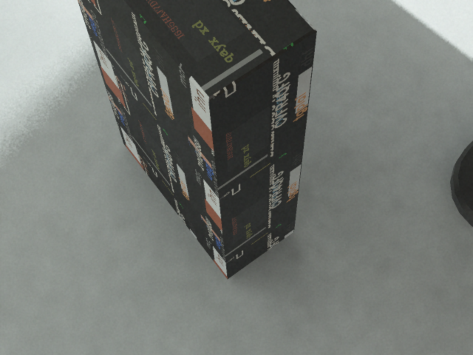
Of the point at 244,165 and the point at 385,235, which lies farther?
the point at 385,235

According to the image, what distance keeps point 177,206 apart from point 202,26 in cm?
15.7

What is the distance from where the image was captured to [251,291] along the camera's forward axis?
0.392 meters

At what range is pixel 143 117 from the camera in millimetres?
337

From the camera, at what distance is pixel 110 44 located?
30.9cm

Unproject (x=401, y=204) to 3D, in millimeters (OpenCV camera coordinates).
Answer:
(77, 13, 407)

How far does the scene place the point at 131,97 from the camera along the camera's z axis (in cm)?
33.3

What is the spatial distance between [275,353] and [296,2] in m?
0.183

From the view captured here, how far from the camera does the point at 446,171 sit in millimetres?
413

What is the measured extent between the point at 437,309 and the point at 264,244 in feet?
0.269

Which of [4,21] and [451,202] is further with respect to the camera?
[4,21]

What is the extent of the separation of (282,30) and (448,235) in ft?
0.613

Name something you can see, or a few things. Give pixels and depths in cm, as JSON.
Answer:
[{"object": "box", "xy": [212, 110], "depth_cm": 24.6}]

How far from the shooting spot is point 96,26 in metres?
0.312

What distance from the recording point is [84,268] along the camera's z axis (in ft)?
1.305

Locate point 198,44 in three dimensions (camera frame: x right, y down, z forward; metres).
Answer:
(-0.011, -0.038, 0.247)

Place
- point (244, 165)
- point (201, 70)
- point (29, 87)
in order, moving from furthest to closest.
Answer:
point (29, 87) → point (244, 165) → point (201, 70)

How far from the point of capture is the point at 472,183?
0.400 m
